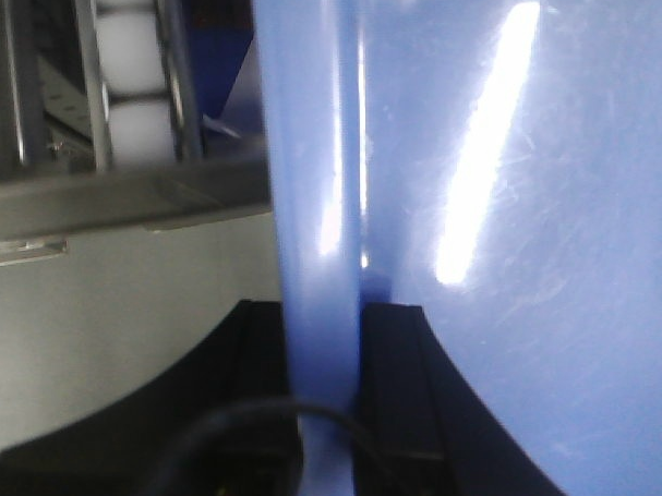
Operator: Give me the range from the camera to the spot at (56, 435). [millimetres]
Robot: ~65 millimetres
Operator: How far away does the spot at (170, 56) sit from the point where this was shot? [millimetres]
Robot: ~238 millimetres
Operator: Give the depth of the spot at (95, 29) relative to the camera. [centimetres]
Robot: ~23.8 centimetres
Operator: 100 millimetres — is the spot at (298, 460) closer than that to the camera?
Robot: yep
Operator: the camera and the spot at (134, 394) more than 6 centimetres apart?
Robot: yep
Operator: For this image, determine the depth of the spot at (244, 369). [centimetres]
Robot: ~8.7 centimetres
